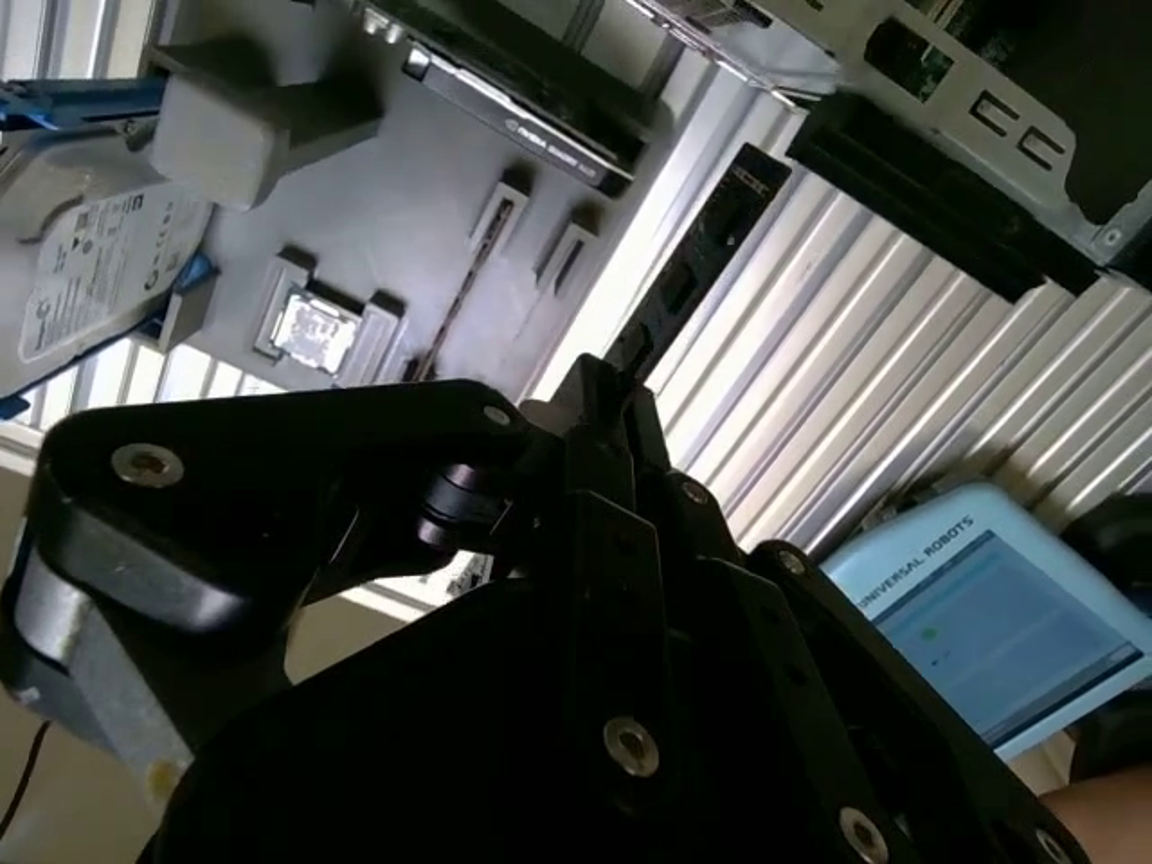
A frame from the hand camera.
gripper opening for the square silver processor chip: 3.6 cm.
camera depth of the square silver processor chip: 35.2 cm.
